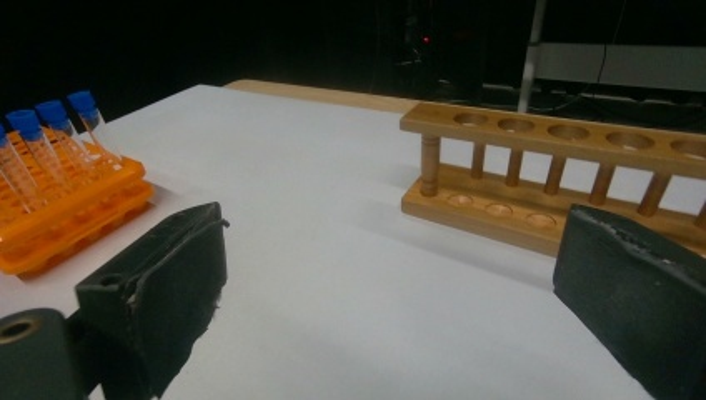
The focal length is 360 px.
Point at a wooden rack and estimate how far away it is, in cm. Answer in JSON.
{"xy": [510, 209], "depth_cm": 27.4}
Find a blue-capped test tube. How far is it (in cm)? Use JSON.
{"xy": [22, 119], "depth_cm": 25.9}
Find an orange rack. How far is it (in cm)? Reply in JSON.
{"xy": [45, 235], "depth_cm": 28.6}
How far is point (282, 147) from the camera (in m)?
0.434
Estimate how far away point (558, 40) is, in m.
1.521
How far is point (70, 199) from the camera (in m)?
0.290
